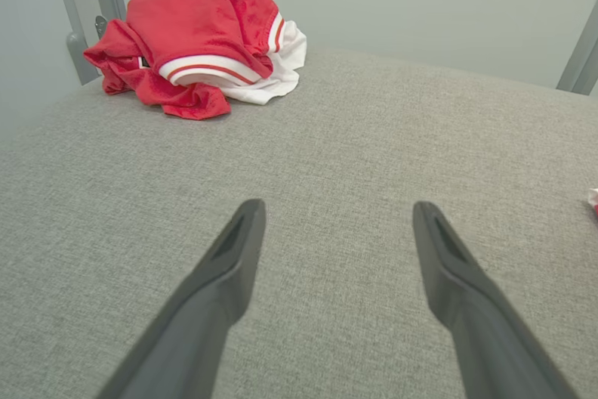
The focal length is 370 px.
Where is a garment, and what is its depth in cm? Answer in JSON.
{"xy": [205, 44], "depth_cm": 29.9}
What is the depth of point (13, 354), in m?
0.173
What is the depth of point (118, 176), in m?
0.253
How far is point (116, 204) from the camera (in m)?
0.235
